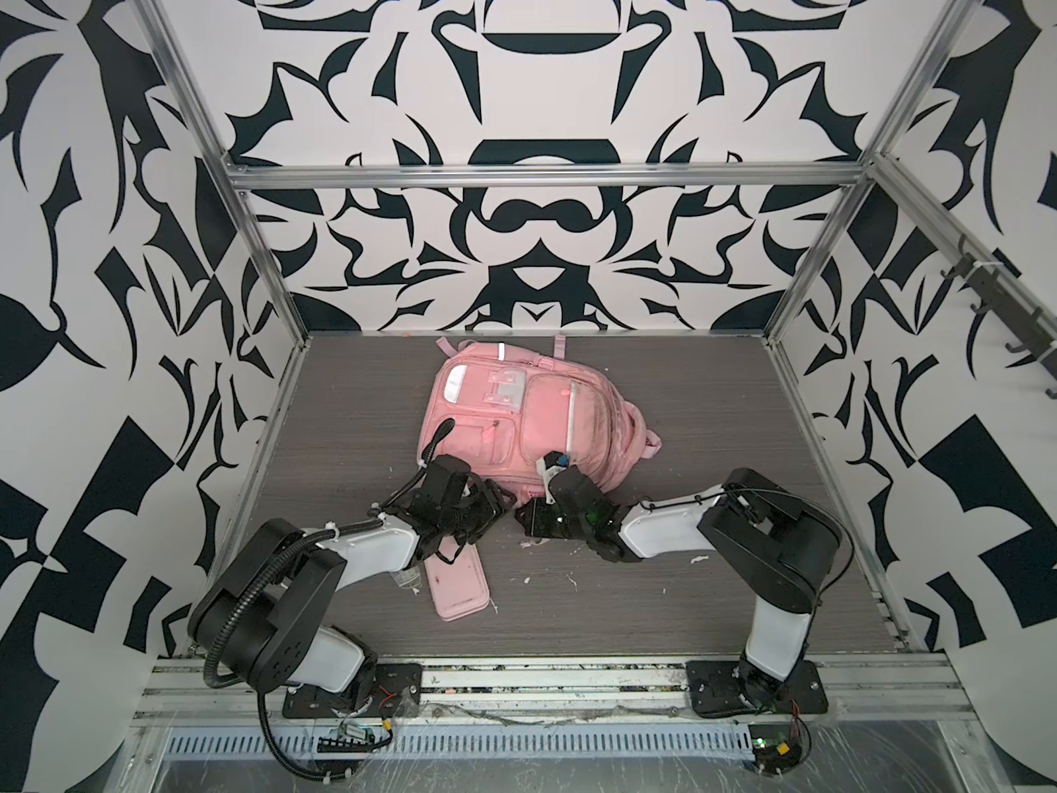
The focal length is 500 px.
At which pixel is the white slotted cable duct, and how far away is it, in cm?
(652, 741), 71.8 cm
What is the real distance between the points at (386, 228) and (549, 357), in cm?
45.7
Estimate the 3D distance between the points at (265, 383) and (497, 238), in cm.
62.9
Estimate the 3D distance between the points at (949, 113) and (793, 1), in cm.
30.4
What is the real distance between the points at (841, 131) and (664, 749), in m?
1.071
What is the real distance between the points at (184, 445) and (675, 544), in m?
0.808
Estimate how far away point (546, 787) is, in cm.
68.3
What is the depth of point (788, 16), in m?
0.775
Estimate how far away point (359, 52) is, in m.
0.804
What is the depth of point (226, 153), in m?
0.924
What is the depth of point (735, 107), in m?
0.884
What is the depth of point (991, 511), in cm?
72.1
